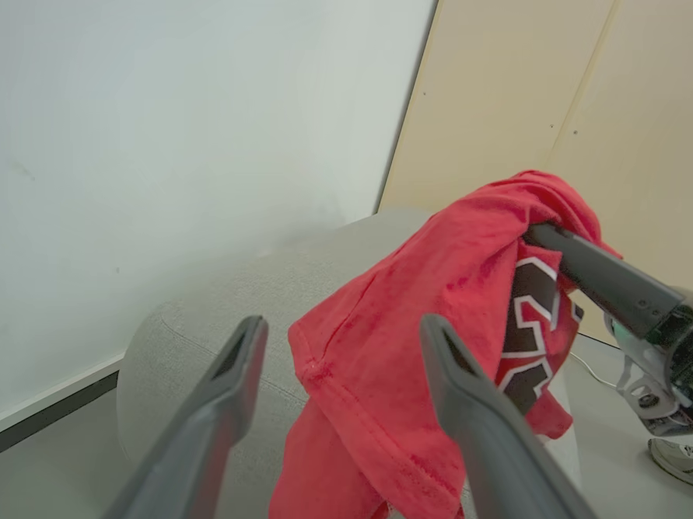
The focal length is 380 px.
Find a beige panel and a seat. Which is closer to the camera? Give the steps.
Beige panel: pixel (536, 94), depth ≈ 135.4 cm
Seat: pixel (185, 358), depth ≈ 42.7 cm
Comparison: 42.7 < 135.4
Closer: seat
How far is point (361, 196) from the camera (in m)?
1.563
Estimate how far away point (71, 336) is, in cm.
61.8
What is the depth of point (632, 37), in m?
1.071
